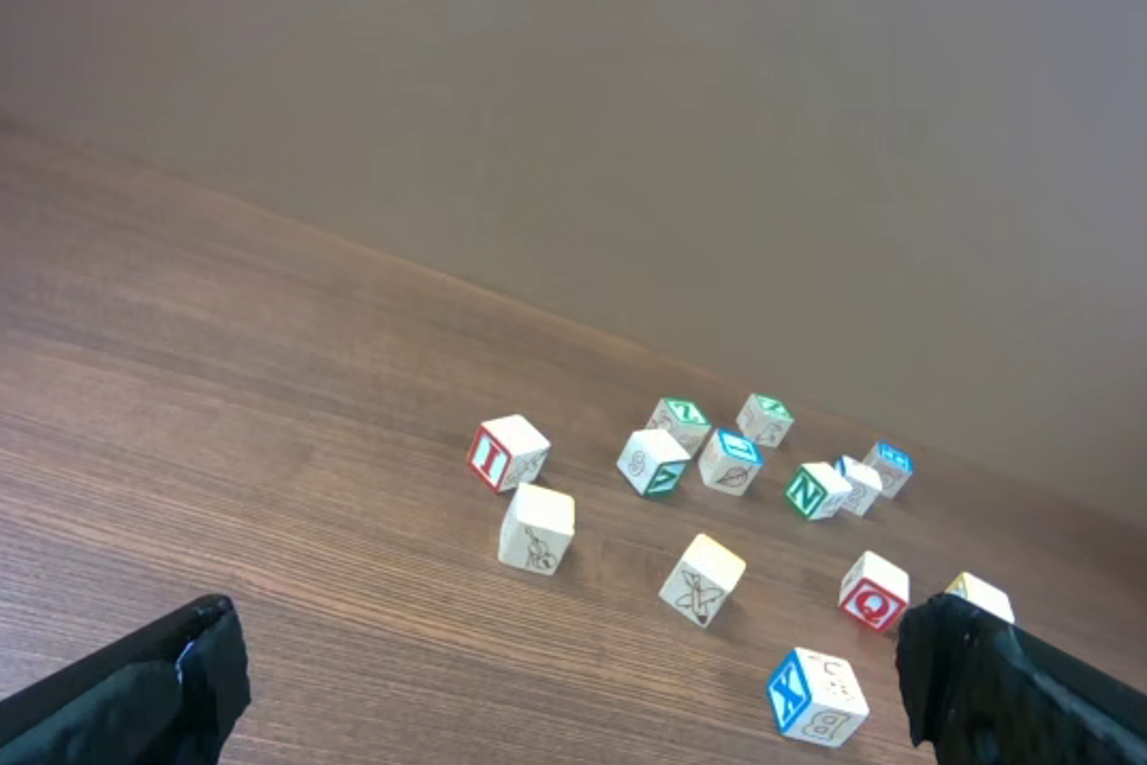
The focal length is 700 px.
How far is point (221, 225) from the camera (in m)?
0.532
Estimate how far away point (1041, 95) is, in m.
0.542
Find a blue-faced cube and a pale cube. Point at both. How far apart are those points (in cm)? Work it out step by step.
Blue-faced cube: pixel (819, 701), depth ~ 31.1 cm
Pale cube: pixel (703, 578), depth ~ 35.7 cm
Offset across the image ~ 6.3 cm
Depth offset = 35.7 - 31.1 = 4.6 cm
Straight-line distance = sqrt(offset across the image**2 + depth offset**2) = sqrt(6.3**2 + 4.6**2) = 7.8 cm
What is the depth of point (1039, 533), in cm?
64.1
